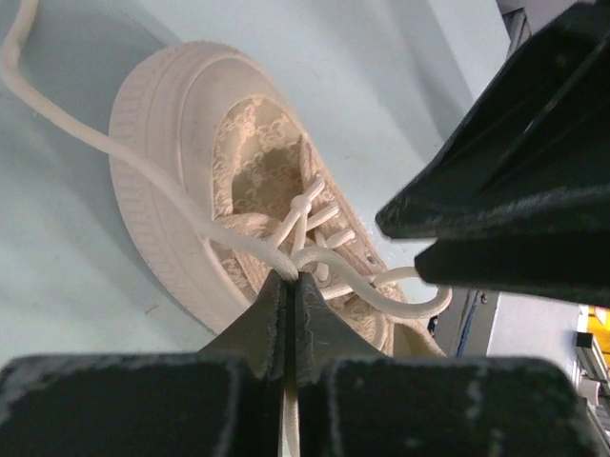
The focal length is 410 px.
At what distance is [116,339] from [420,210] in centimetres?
14.2

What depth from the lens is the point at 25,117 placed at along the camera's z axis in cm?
15.9

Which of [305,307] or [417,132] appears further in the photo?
[417,132]

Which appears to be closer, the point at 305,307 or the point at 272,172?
the point at 305,307

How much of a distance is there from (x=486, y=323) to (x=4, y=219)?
0.460 metres

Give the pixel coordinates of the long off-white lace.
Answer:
(76, 128)

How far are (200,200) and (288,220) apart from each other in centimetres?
4.1

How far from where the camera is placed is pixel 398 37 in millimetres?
364

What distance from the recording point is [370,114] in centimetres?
32.8

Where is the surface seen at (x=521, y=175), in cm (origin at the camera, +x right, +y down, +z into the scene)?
(6.1, -1.5, 11.5)

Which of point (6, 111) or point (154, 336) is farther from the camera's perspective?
point (154, 336)

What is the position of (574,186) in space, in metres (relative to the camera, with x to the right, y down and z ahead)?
(0.066, -0.010, 0.101)

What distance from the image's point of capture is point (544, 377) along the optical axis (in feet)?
0.109

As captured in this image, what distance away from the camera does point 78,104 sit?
174mm

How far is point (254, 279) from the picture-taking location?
7.04 inches

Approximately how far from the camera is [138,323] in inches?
7.43

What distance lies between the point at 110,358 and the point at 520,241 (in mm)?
139

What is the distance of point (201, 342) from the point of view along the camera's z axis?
0.697ft
